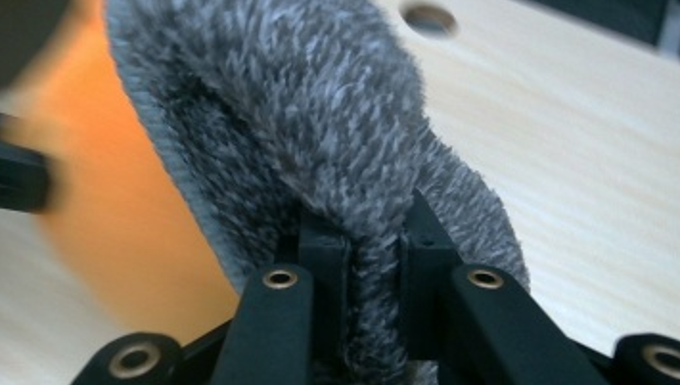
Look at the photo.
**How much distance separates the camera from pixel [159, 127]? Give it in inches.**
~3.4 inches

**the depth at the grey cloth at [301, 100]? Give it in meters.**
~0.078 meters

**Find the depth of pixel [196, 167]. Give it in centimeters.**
~8.9 centimeters

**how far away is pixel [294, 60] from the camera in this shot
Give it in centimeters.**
~7.8 centimeters

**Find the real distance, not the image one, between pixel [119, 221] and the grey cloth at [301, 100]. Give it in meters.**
~0.095 meters

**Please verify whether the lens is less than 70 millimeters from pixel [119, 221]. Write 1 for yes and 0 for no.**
0

